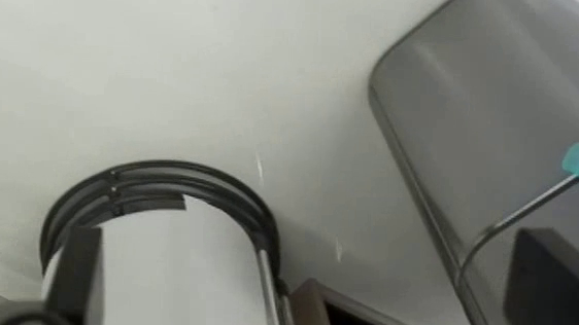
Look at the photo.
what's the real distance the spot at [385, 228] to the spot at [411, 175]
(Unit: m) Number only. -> 0.152
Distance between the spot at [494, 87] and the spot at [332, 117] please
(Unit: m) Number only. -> 0.133
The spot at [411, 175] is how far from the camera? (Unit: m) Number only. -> 0.397
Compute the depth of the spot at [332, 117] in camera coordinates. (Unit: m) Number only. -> 0.486
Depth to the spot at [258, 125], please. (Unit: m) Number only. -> 0.481
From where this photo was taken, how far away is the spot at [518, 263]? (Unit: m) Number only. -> 0.166
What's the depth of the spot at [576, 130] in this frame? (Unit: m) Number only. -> 0.323
